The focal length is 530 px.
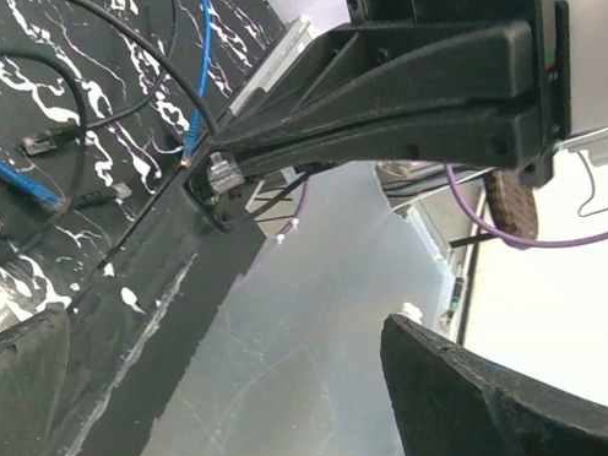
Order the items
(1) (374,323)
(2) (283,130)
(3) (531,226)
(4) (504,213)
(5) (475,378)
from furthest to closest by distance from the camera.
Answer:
(3) (531,226)
(4) (504,213)
(1) (374,323)
(2) (283,130)
(5) (475,378)

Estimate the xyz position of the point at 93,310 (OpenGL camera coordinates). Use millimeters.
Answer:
(-169, -66, -406)

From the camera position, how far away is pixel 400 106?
0.206m

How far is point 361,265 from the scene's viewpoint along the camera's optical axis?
2.500 ft

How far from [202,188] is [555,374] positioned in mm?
2410

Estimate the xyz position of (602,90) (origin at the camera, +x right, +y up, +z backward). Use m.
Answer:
(0.100, 0.047, -0.198)

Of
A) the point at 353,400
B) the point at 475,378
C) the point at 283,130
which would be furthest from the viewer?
the point at 353,400

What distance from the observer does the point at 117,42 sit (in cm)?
49.0

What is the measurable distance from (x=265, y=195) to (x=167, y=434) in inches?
11.56

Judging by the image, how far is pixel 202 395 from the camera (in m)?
0.474

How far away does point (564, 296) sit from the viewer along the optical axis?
279.0 centimetres

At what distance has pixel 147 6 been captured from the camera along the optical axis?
1.754 ft

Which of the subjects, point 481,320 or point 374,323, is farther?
point 481,320

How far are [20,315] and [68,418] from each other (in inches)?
3.35

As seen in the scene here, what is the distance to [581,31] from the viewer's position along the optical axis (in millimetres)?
193

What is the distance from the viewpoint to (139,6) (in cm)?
52.4

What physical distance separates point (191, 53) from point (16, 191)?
27.3 centimetres

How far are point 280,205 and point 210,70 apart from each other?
173mm

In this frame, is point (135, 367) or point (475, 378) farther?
point (135, 367)

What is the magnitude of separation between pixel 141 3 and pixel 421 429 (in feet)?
1.728

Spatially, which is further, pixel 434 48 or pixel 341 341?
pixel 341 341

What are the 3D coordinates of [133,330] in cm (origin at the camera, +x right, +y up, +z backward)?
(-14.5, -8.6, -43.0)

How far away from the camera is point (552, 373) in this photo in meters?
2.500
